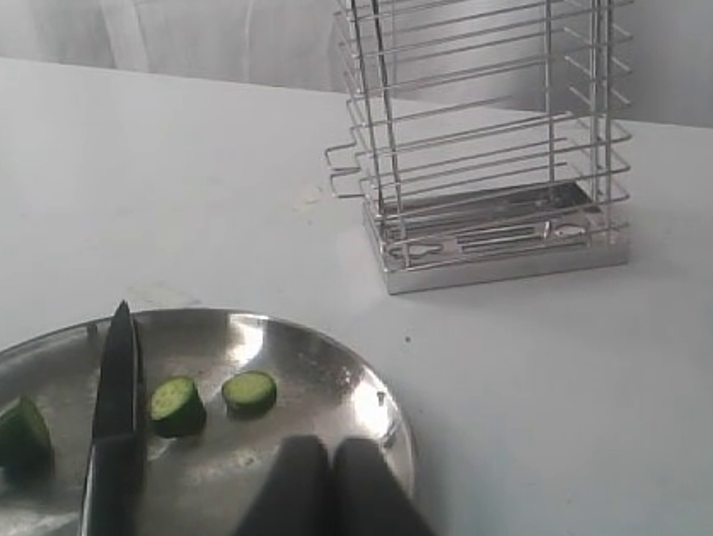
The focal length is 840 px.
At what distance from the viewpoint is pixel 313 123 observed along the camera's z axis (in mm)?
799

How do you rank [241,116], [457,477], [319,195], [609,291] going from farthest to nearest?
[241,116]
[319,195]
[609,291]
[457,477]

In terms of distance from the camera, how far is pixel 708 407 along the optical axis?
0.42 metres

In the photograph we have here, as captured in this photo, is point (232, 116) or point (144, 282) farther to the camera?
point (232, 116)

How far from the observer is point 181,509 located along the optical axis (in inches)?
14.54

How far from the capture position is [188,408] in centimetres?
40.8

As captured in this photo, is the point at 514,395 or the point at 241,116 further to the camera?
the point at 241,116

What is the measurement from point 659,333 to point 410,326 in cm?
13.7

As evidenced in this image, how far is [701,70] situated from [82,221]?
0.52 metres

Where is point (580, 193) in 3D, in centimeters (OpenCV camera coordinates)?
(15.7, -5.2, 60.1)

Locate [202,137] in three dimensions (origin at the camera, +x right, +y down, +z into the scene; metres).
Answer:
(-0.145, -0.122, 0.783)

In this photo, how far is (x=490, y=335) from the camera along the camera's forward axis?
48.1cm

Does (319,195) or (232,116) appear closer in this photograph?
(319,195)

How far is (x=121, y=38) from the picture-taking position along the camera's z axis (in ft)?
3.27

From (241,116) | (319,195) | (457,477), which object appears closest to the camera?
(457,477)

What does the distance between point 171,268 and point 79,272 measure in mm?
64

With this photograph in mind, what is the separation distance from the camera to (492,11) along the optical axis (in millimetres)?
750

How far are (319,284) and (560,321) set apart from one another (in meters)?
0.15

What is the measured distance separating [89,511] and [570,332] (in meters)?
0.28

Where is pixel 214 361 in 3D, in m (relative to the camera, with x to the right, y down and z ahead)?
(-0.077, 0.050, 0.452)

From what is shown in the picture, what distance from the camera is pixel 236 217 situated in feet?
2.07

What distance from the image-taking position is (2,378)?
1.418ft

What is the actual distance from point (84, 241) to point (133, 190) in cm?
8.8
